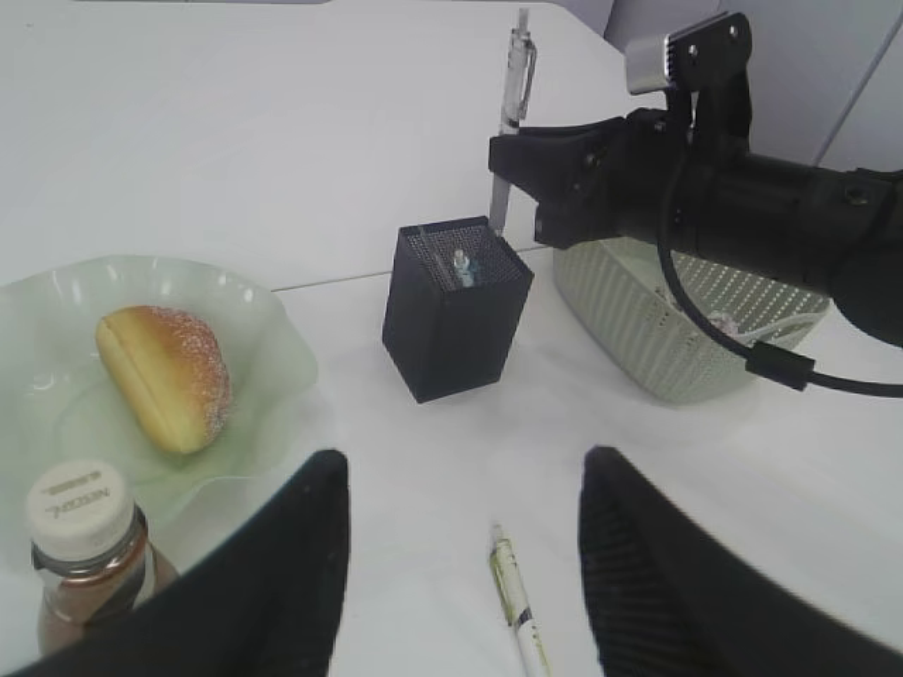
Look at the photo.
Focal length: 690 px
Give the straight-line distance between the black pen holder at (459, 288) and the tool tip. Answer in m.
Close to 0.322 m.
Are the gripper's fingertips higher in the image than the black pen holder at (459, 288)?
Nope.
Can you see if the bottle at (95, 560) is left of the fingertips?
Yep
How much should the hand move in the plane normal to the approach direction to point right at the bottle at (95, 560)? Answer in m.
It's 0.126 m left and 0.092 m down.
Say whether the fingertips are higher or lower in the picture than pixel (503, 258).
The fingertips are lower in the picture.
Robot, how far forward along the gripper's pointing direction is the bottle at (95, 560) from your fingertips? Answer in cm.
Approximately 9.2 cm.
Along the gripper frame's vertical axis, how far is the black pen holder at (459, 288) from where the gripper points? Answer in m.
You'd move 0.070 m down.
